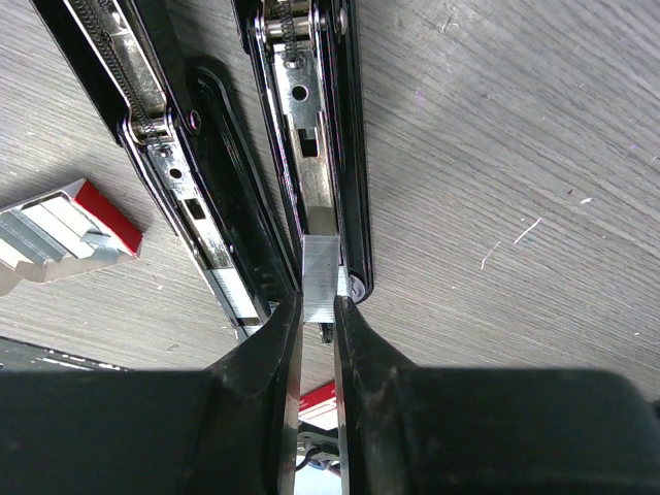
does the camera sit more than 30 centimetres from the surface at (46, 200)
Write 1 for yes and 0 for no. 0
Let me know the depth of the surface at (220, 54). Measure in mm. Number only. 126
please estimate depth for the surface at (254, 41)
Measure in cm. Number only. 9.8
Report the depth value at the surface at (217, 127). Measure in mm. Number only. 132
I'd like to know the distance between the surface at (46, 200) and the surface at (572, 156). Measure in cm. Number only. 21.1
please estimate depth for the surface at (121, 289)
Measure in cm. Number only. 23.0
